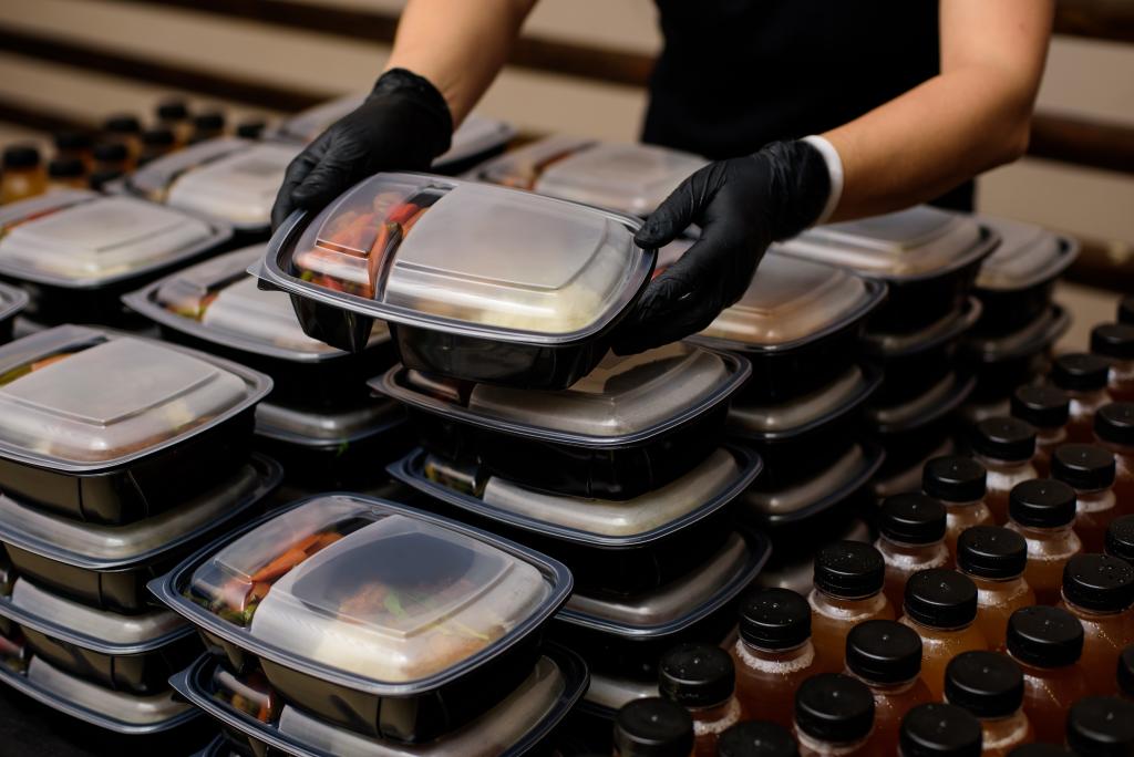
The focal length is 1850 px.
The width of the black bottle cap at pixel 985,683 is 1.5 inches.
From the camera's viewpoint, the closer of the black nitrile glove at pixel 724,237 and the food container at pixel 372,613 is the food container.
